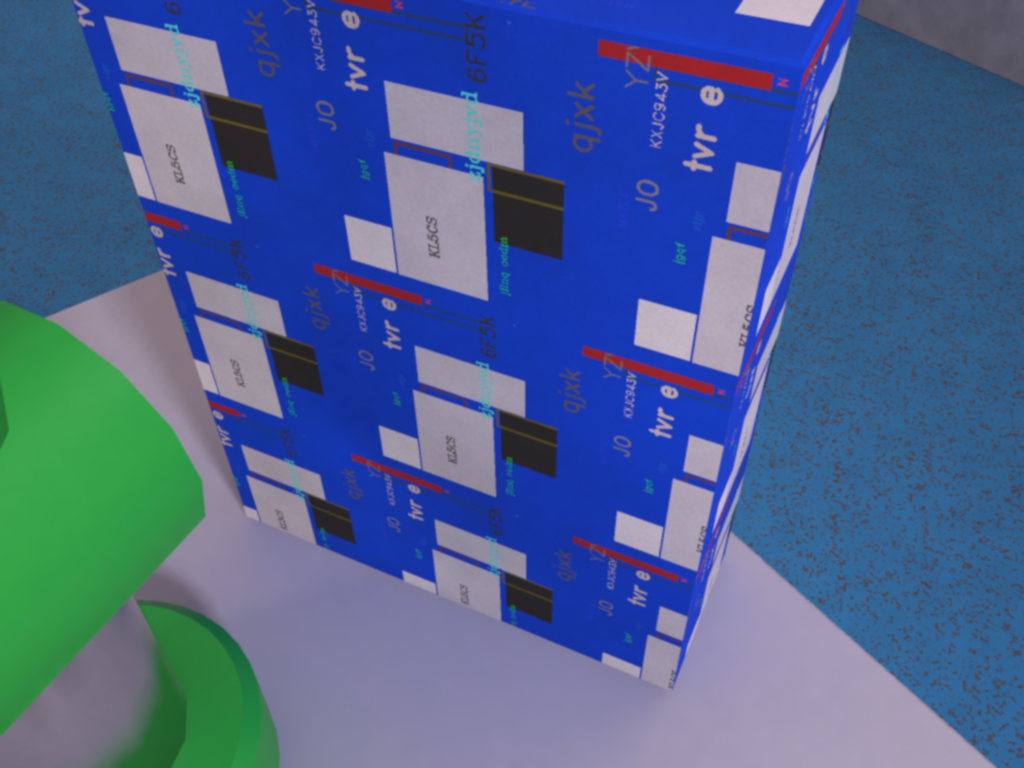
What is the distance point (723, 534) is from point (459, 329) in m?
0.118

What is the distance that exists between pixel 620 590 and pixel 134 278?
134.6cm

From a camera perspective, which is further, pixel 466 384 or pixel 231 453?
pixel 231 453

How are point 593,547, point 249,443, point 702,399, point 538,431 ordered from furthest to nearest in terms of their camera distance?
point 249,443, point 593,547, point 538,431, point 702,399

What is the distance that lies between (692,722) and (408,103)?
19.8cm

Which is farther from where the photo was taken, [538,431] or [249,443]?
[249,443]

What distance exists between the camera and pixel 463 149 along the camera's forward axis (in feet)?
0.634

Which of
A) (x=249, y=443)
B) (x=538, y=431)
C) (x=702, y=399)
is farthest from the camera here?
(x=249, y=443)

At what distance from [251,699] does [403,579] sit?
74mm

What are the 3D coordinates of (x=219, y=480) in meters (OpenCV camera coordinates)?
(-0.107, 0.035, 0.358)

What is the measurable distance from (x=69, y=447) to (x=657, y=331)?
11.6 cm

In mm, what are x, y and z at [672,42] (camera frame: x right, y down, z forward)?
(26, -56, 160)

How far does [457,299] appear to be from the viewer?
22.3cm

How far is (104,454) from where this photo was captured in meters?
0.184

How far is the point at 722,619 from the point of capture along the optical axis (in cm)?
31.4

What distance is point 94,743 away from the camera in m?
0.216

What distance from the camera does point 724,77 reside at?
0.160 metres

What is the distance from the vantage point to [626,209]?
7.31 inches

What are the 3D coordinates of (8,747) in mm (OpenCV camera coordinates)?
(-104, 75, 201)

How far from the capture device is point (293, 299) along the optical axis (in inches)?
9.84

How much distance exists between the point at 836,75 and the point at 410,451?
0.145 metres

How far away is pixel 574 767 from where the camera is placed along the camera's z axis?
281 mm

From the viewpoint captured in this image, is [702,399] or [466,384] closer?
[702,399]
